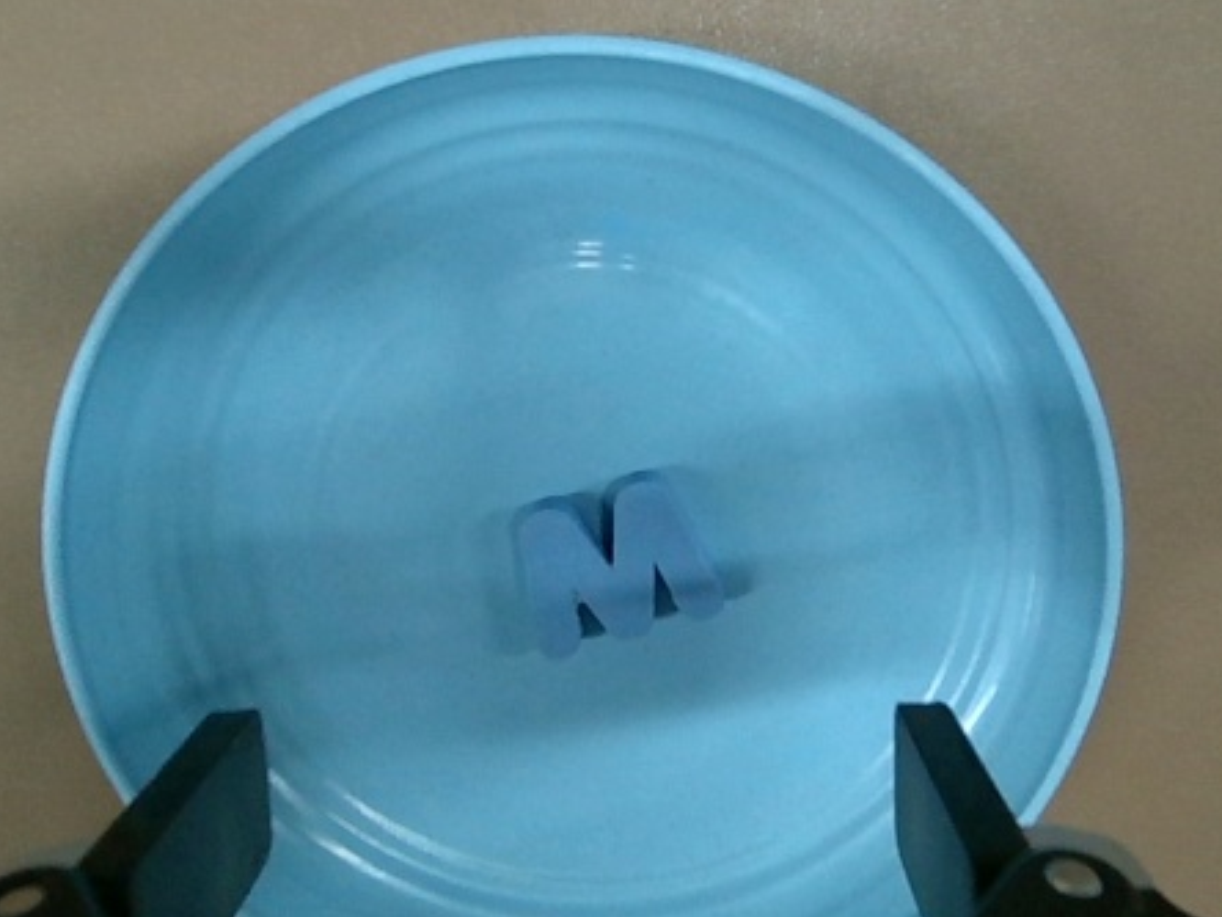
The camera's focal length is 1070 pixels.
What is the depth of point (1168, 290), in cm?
20.8
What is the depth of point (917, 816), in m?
0.135
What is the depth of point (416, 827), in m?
0.222
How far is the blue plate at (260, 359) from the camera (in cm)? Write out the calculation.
Real span ~ 19.3 cm
Edges: (42, 513), (1121, 513)
Span in pixels = 1121 - 42 = 1079 px
Depth = focal length * real span / span in pixels = 1070 * 19.3 / 1079 = 19.1 cm
